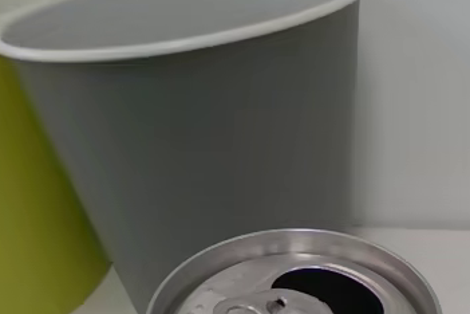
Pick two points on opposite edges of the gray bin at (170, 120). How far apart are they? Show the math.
True size ≈ 16.7 cm
Opposite edges: (68, 171), (355, 49)
Apparent size = √((355 − 68)² + (171 − 49)²) = 312 px
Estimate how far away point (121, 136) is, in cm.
24.5
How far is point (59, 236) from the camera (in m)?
0.397
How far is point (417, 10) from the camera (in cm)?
37.5
